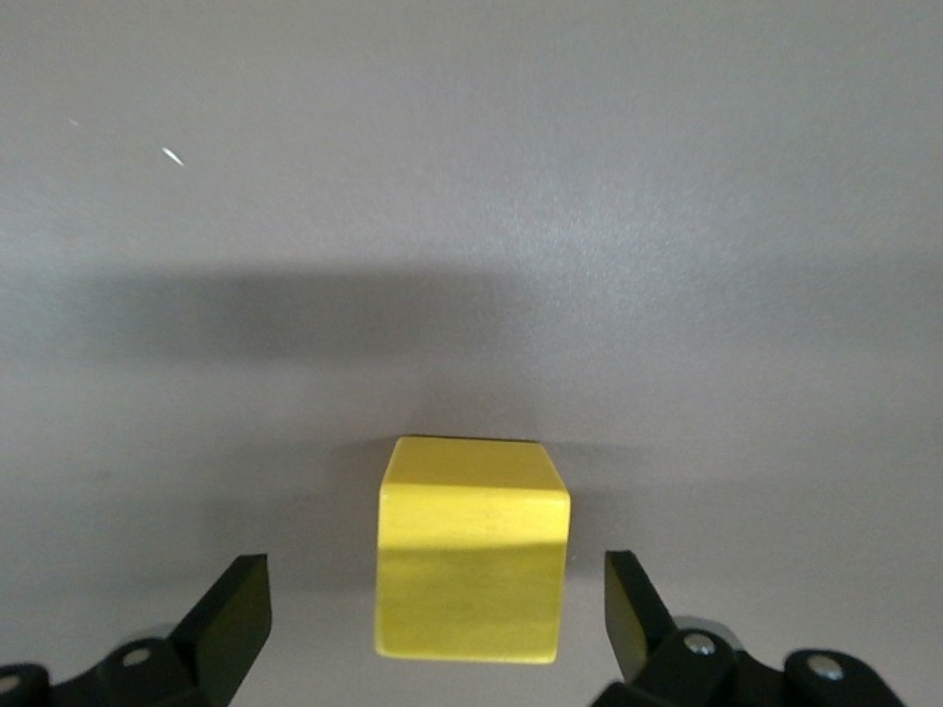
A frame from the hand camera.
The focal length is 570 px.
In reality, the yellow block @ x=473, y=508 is 4.8 cm wide.
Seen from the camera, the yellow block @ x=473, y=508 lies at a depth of 14.7 cm.
